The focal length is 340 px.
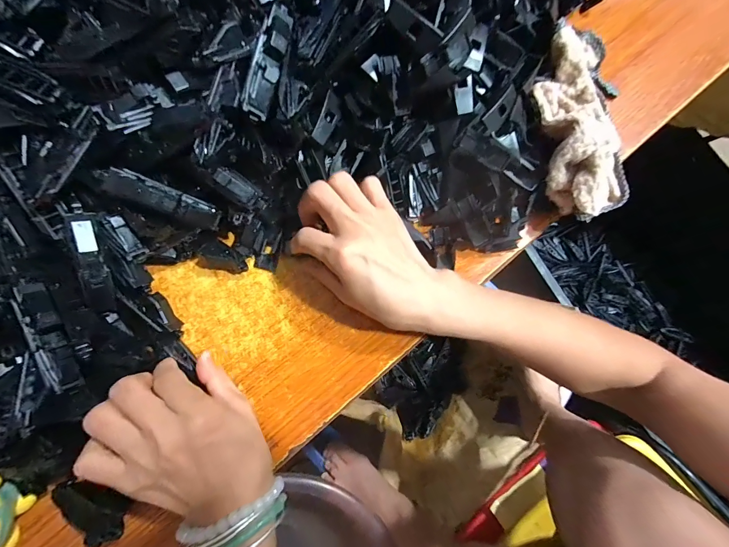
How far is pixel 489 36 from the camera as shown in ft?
0.816

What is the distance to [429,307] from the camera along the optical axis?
0.783 ft

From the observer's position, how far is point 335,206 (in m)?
0.229

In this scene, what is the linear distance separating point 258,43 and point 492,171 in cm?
19.0

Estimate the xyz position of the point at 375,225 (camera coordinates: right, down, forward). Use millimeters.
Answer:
(8, -33, 231)

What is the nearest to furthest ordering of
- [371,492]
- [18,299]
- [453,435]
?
[18,299], [371,492], [453,435]

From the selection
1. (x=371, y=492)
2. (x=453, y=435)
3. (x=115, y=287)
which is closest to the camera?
(x=115, y=287)

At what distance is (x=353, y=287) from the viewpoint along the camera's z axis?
0.225 m

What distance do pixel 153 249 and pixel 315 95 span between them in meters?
0.172

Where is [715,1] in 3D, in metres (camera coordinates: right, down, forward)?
(0.343, -0.265, 0.327)

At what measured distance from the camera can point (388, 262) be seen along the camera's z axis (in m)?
0.228

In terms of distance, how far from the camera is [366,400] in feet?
2.200

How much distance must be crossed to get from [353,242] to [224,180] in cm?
10.1

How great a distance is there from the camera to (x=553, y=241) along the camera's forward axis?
81.5 centimetres

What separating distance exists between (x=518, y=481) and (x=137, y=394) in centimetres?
59.6

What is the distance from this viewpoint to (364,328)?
0.279m

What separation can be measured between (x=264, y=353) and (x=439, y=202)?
190 millimetres

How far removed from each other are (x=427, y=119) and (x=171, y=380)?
263mm

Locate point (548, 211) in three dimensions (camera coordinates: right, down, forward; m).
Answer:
(0.159, -0.054, 0.289)

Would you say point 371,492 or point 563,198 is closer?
point 563,198

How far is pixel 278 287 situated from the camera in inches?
11.25

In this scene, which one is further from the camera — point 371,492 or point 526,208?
point 371,492

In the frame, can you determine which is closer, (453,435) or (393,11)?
(393,11)
